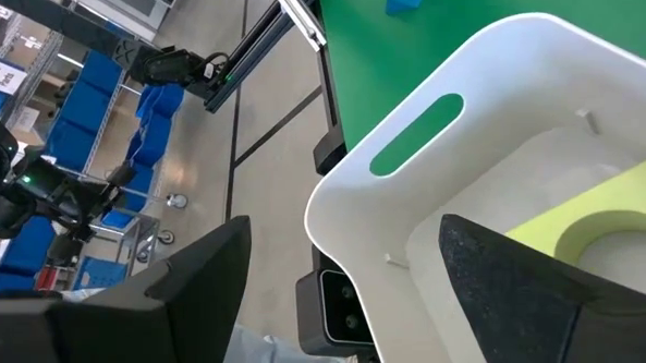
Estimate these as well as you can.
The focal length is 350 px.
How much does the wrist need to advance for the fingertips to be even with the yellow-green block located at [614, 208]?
2.1 cm.
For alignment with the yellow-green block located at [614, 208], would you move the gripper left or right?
Right.
